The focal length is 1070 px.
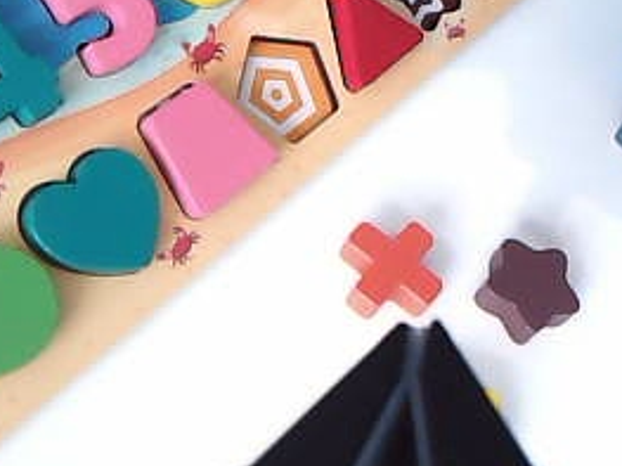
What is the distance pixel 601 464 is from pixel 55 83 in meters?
0.24

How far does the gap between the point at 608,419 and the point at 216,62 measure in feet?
0.65

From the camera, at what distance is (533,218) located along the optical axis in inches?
16.99

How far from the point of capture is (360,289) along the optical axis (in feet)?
1.26

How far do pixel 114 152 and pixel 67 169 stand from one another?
0.01 meters

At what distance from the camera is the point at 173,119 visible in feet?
1.21

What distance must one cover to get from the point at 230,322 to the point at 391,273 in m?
0.06

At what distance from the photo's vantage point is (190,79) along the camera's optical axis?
38.0cm

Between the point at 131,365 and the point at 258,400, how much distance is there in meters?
0.04

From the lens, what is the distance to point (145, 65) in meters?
0.37

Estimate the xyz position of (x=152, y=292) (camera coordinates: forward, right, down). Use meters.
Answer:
(0.361, -0.050, 0.019)

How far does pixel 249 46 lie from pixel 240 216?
65mm

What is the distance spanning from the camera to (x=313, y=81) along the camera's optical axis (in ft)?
1.34

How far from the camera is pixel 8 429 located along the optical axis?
332 millimetres

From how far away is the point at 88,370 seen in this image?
348mm

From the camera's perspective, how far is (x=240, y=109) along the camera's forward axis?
391mm

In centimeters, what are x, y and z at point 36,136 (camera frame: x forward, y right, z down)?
(35.2, -8.4, -3.1)

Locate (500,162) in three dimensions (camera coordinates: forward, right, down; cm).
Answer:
(43.6, 7.7, -2.9)
